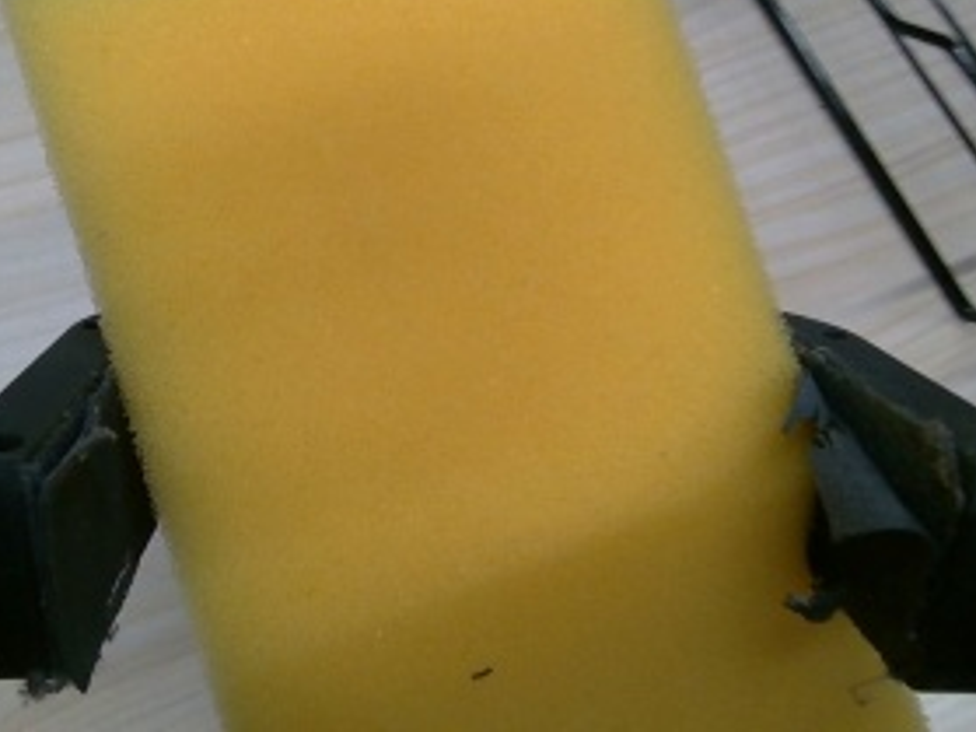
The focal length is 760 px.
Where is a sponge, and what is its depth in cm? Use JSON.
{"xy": [453, 355], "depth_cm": 7.6}
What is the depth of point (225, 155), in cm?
7.6
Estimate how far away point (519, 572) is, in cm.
7.5
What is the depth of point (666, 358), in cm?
7.8
